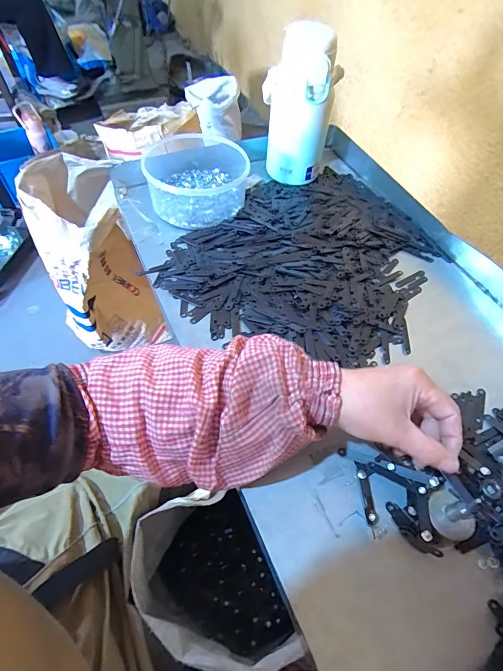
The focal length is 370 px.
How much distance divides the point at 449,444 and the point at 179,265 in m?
0.374

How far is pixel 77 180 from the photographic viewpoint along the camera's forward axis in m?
1.189

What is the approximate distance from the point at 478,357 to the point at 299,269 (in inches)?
9.33

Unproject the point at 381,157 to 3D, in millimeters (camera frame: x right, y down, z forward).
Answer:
(533, -725, 1533)

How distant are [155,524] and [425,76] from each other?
1607mm

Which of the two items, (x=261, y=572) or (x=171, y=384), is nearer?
(x=171, y=384)

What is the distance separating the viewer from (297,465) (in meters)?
0.348

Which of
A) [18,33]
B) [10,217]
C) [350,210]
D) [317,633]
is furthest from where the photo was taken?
[18,33]

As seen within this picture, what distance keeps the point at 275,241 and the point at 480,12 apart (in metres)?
1.159

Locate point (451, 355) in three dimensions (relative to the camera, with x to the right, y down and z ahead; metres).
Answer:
(0.235, 0.024, 0.433)

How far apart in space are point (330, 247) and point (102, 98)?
8.067 feet

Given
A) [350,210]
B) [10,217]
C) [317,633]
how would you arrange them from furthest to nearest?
[10,217]
[350,210]
[317,633]

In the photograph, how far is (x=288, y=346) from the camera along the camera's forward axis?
12.53 inches

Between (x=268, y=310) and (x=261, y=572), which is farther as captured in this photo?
(x=261, y=572)

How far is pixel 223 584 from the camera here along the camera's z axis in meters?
0.612

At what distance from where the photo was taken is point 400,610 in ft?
0.937

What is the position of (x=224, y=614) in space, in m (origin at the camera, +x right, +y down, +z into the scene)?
(-0.043, 0.448, 0.595)

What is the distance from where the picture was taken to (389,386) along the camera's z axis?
0.297 metres

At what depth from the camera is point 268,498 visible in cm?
32.9

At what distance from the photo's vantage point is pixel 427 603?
0.948 feet

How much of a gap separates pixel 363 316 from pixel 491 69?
1137 mm

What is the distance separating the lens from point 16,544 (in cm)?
43.3

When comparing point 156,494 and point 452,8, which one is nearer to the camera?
point 156,494
